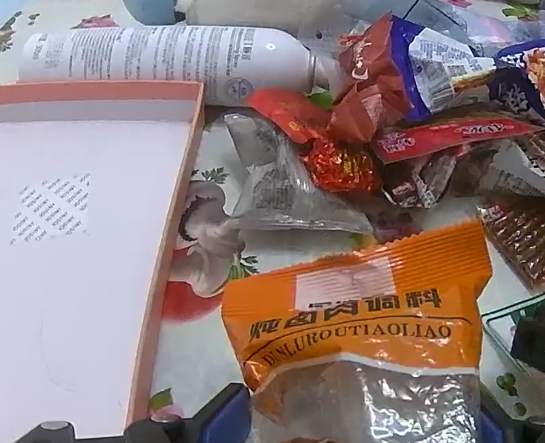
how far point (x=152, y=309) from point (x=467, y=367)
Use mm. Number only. 150
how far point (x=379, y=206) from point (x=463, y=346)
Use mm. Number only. 185
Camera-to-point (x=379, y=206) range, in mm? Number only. 310
